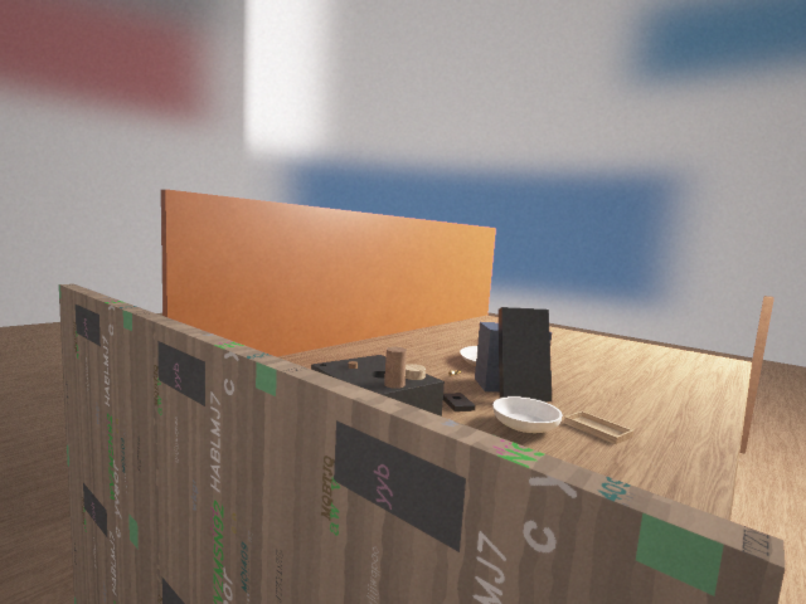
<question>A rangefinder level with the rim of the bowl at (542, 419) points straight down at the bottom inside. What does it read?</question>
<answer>2.2 centimetres</answer>
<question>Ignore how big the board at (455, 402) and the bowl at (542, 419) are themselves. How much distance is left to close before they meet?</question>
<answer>3.8 centimetres</answer>
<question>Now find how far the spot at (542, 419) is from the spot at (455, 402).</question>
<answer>14.3 centimetres</answer>
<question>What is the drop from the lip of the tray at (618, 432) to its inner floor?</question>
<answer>0.9 centimetres</answer>
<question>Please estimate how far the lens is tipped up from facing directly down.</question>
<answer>82°</answer>
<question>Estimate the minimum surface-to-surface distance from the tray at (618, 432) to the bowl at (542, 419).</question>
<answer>2.4 centimetres</answer>
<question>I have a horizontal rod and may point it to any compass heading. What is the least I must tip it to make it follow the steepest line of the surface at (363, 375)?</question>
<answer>0°</answer>
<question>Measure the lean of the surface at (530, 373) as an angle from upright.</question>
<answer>20°</answer>
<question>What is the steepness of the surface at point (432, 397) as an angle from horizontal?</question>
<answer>90°</answer>
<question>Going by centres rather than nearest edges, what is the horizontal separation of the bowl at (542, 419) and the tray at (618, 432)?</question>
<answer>11.6 centimetres</answer>
